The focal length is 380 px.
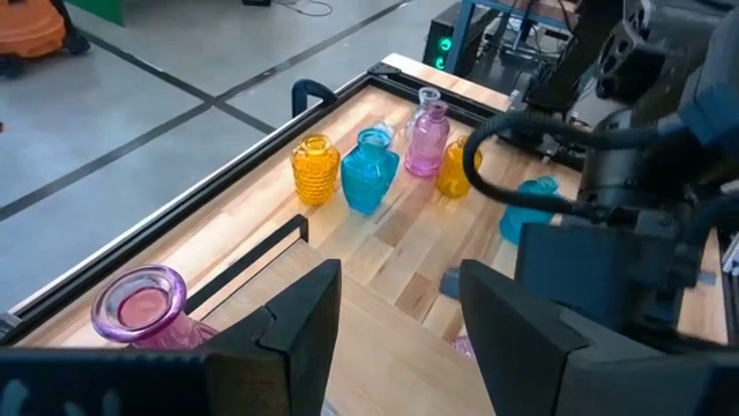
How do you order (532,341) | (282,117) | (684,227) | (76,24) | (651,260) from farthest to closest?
(76,24), (282,117), (684,227), (651,260), (532,341)

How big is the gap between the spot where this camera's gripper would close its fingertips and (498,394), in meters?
0.04

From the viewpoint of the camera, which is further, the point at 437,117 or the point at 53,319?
the point at 437,117

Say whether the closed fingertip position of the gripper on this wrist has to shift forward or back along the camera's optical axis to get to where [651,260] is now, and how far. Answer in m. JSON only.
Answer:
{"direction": "forward", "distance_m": 0.023}

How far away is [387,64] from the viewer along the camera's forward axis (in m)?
0.90

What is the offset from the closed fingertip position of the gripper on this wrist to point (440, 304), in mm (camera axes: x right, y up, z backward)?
(81, -105, -385)

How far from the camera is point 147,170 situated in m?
1.80

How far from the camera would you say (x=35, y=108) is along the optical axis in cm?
201.8

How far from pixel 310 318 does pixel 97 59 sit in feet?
10.28

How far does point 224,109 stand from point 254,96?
0.22 meters

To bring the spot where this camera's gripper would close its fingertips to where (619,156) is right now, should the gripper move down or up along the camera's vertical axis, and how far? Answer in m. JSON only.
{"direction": "up", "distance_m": 0.047}

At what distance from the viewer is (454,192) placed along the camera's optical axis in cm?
62.9

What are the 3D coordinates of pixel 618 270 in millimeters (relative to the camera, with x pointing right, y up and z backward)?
(91, -22, -137)

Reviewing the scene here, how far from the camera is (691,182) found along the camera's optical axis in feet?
0.56

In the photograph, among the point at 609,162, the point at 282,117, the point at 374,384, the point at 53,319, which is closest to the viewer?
the point at 609,162

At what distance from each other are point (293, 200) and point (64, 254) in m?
1.38

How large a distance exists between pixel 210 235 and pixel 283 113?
1864mm

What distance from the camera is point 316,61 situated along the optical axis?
2765mm

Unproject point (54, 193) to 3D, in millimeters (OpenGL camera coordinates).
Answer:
(-1405, 77, -1638)

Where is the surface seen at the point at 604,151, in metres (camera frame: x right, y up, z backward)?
(0.128, 0.032, -0.203)

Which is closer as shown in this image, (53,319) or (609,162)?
(609,162)

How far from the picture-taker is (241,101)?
230.2cm

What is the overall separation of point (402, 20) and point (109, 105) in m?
2.57

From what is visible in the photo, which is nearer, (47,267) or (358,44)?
(47,267)

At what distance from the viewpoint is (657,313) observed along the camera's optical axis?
0.536ft

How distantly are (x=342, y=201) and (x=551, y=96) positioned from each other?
0.41 meters

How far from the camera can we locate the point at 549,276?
15.3 centimetres
